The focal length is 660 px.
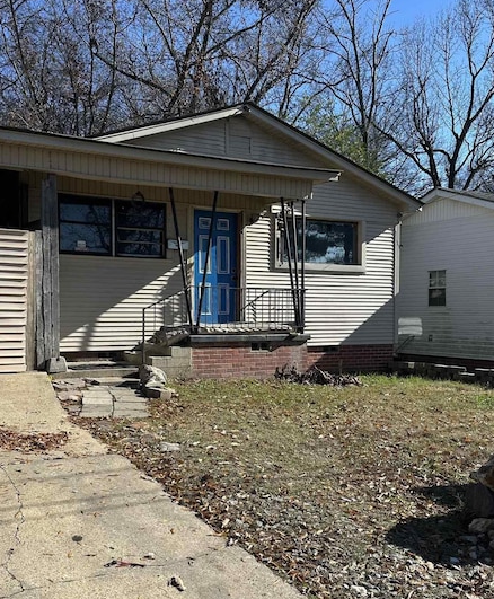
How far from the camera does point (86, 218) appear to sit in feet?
35.5

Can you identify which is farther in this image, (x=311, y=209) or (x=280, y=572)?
(x=311, y=209)

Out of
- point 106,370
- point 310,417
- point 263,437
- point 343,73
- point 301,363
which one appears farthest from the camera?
point 343,73

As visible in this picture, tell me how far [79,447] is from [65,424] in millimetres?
802

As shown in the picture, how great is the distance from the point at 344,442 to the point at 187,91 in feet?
59.7

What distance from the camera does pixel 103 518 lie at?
4261 millimetres

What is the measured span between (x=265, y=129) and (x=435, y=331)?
7.25 meters

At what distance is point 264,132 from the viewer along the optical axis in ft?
42.8

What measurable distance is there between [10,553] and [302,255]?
893 cm

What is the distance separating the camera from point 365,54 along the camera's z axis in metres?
31.4

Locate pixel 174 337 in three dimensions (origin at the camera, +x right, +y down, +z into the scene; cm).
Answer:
(-118, 62, 1059)

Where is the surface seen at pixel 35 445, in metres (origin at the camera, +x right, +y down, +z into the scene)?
(-1.85, 1.27, 5.71)

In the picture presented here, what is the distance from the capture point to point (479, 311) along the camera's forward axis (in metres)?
15.8

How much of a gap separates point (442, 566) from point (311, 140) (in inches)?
407

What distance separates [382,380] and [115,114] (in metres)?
17.0

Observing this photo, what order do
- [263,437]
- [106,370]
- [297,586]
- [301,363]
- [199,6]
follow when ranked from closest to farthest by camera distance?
[297,586], [263,437], [106,370], [301,363], [199,6]

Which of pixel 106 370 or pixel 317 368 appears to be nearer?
pixel 106 370

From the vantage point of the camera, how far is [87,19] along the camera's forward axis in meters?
23.7

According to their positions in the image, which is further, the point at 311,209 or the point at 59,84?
the point at 59,84

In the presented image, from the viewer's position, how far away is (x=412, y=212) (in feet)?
49.1

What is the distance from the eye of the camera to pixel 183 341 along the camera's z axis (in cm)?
1067

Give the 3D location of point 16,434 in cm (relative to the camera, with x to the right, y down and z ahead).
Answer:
(-213, 125, 601)

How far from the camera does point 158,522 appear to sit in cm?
430
